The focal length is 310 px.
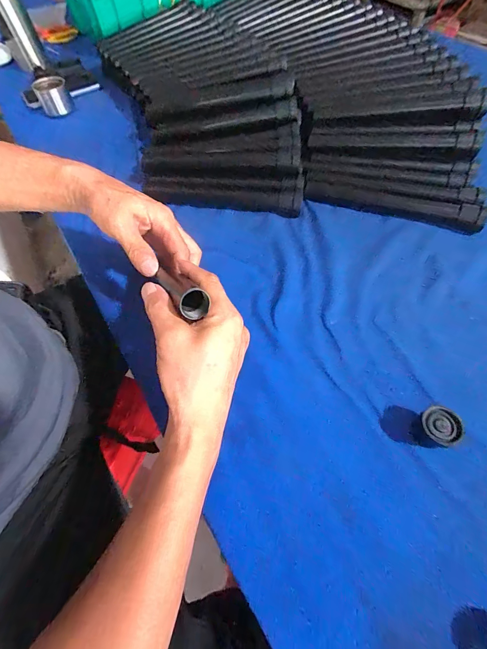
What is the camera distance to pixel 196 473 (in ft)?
0.706

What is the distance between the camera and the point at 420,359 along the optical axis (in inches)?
13.69

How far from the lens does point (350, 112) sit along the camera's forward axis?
0.500 meters

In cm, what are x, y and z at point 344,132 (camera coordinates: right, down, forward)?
(16.0, -30.7, 49.7)

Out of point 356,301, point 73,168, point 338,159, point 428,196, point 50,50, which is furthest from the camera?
point 50,50

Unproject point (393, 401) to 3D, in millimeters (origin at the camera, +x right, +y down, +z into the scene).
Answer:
(155, 79, 321)

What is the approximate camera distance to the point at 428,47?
1.723ft

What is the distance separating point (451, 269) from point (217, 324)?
0.339 m

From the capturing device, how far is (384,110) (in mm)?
485

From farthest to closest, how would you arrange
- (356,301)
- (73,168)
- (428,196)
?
(428,196) → (356,301) → (73,168)

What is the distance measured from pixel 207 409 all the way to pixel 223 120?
49.0 cm

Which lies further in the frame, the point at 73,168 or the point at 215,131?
the point at 215,131

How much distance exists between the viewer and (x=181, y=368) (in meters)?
0.229

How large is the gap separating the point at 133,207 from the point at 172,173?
0.739ft

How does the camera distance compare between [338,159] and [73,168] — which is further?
[338,159]

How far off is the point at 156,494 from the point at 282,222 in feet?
1.263

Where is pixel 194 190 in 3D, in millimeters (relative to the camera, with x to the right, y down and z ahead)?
(-78, -210, 489)

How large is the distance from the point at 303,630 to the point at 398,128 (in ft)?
2.036

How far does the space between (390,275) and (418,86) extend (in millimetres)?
330

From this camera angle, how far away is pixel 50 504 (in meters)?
0.346

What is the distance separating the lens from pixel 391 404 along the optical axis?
32.0cm

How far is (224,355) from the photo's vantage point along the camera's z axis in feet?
0.784

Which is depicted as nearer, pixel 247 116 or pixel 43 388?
pixel 43 388
